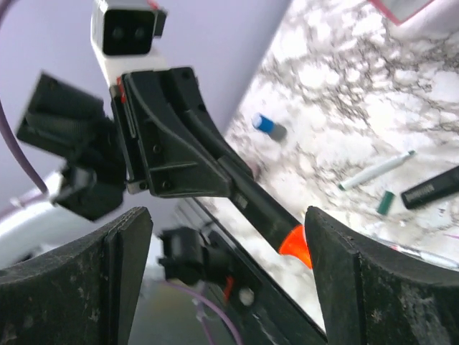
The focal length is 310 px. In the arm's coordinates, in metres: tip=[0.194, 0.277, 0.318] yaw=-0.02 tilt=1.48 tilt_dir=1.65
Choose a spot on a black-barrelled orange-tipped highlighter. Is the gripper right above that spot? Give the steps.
Black-barrelled orange-tipped highlighter: pixel (258, 208)
Where the gripper would land: (298, 239)
Offset right in the picture ~ -0.018 m
Offset up in the picture ~ 0.023 m
Picture right, in the arm's axes = (cos(yaw), sin(yaw)) = (cos(-0.02), sin(-0.02)) = (1.000, -0.020)
Picture up, in the arm's axes = (-sin(yaw), cos(yaw)) = (0.020, 1.000)
Move = offset right * picture right + offset up * picture up = -0.018 * (1.000, -0.020) + 0.023 * (0.020, 1.000) = (-0.018, 0.023) m
New position = tip + move = (0.194, 0.277) + (-0.018, 0.023) = (0.176, 0.300) m
Length of the move = sqrt((-0.018)**2 + 0.023**2) = 0.029 m
Lined up (within 0.02 m)? 0.029 >= 0.02, so no
